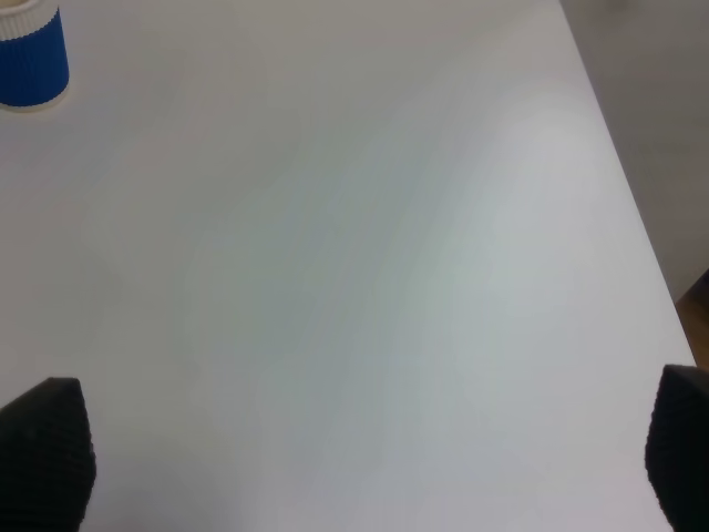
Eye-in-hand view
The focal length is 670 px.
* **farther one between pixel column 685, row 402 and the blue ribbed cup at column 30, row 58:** blue ribbed cup at column 30, row 58
